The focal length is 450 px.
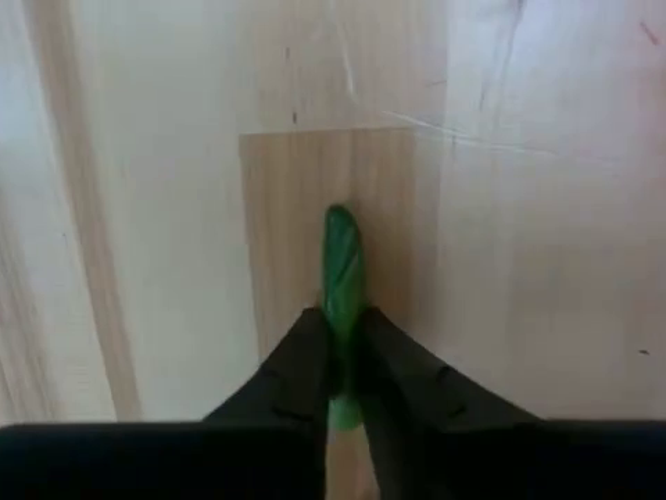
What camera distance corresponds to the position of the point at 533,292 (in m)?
0.105

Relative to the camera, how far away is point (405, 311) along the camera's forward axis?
0.356 ft

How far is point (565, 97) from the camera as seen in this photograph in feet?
0.301

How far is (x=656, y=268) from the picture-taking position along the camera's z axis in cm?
10.2

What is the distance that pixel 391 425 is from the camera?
77 mm

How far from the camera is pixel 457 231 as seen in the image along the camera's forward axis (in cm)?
10.2

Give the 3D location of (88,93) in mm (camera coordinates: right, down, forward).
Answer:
(-54, -34, 95)

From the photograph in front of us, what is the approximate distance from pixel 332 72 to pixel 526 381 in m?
0.085

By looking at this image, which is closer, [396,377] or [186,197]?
[396,377]

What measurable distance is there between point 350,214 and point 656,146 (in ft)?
0.203

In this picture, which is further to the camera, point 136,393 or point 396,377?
point 136,393

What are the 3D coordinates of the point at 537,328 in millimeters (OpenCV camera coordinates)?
(47, 18, 108)

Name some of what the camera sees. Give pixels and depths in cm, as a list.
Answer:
- small green chili [343,264]: 10.0 cm

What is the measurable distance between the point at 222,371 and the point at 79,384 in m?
0.043

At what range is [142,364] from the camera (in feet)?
0.385

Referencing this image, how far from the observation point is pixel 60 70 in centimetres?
9.3

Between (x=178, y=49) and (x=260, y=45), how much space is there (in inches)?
0.68

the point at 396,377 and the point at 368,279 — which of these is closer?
the point at 396,377
